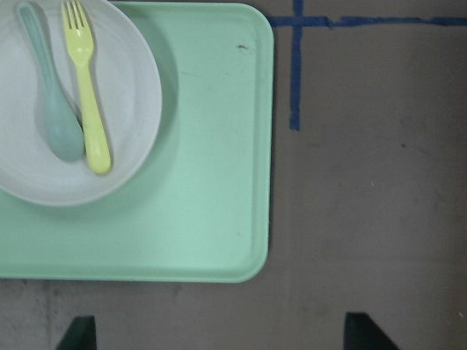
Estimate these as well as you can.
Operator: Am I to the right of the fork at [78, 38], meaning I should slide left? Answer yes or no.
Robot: Yes.
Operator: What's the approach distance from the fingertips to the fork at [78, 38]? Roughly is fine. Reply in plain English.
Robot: Around 24 cm to go.
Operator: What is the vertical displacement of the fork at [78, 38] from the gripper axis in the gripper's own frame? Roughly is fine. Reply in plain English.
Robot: Moving 16 cm up aligns it.
